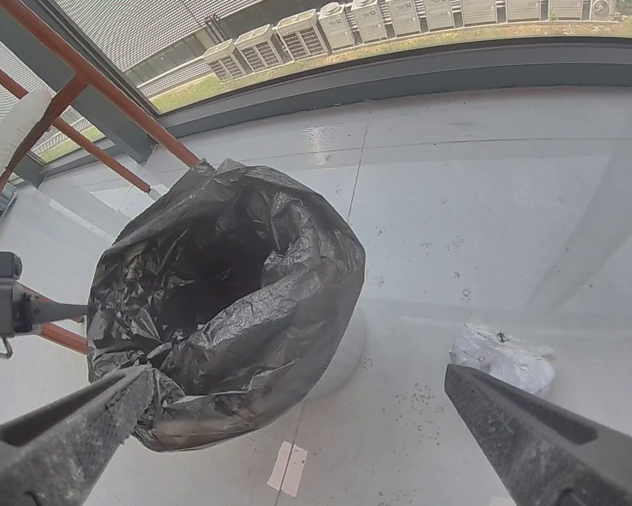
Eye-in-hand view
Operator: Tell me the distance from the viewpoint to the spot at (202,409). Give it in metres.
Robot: approx. 0.203 m
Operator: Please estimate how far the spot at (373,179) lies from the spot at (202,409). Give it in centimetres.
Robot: approx. 45.4 cm
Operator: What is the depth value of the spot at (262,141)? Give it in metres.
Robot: approx. 0.715 m
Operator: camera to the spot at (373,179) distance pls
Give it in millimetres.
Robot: approx. 538 mm
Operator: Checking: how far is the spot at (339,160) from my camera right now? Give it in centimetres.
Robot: approx. 58.9 cm
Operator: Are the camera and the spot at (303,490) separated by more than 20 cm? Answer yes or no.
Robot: yes
